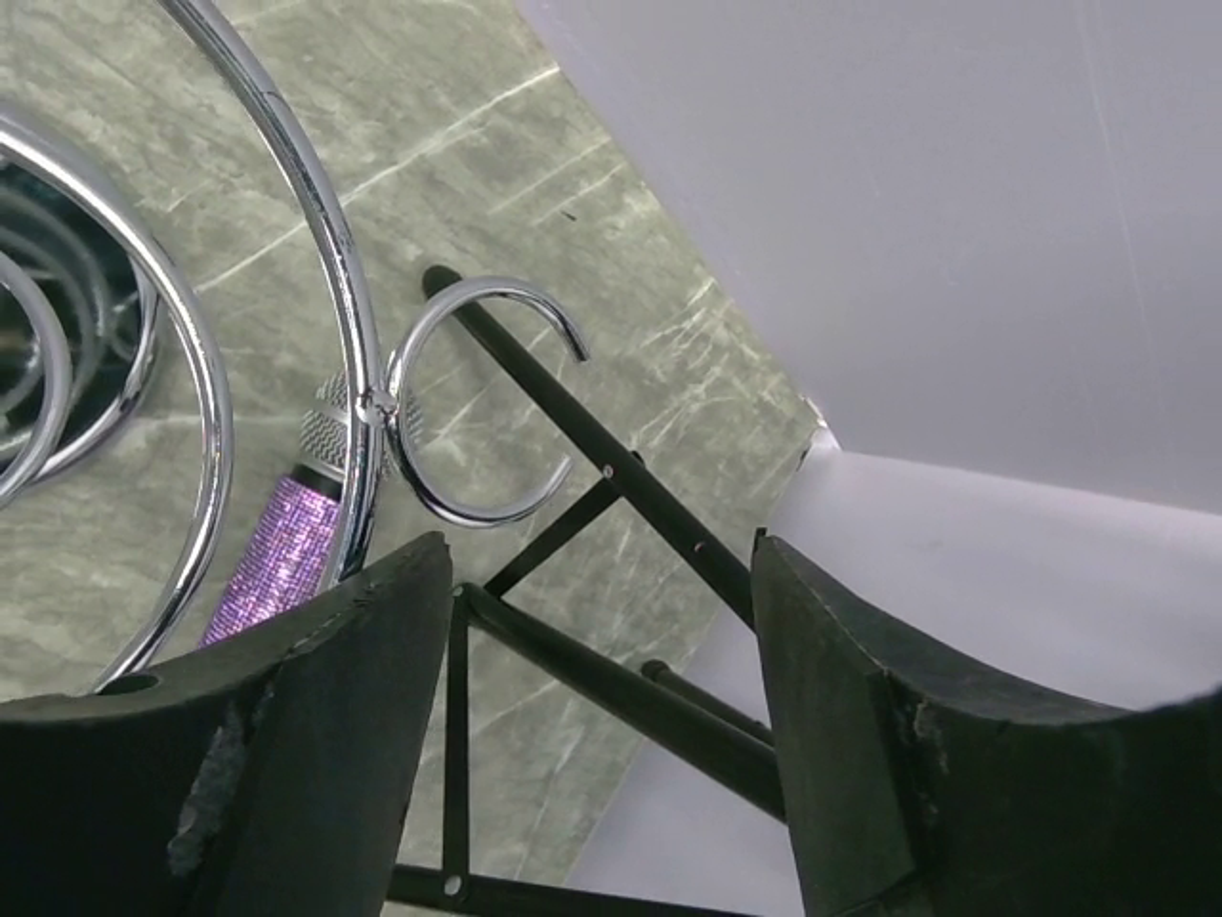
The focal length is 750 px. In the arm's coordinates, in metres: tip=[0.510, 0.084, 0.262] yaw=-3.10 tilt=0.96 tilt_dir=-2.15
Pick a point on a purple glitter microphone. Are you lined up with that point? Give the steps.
Purple glitter microphone: at (277, 574)
Spot straight below the gripper: (272, 434)
Offset right in the picture ~ -0.010 m
Offset up in the picture ~ -0.055 m
Picture right, in the arm's axes = (cos(yaw), sin(yaw)) = (cos(-3.10), sin(-3.10)) = (-0.999, -0.042)
Picture up, in the arm's axes = (-sin(yaw), cos(yaw)) = (0.042, -0.999)
Move = offset right * picture right + offset up * picture up = -0.010 * (-0.999, -0.042) + (-0.055) * (0.042, -0.999) = (0.008, 0.055) m
Goal = tip + move = (0.510, 0.084) + (0.008, 0.055) = (0.518, 0.139) m
Length of the move = sqrt(0.008**2 + 0.055**2) = 0.056 m
Lined up (within 0.02 m)? 0.056 >= 0.02, so no
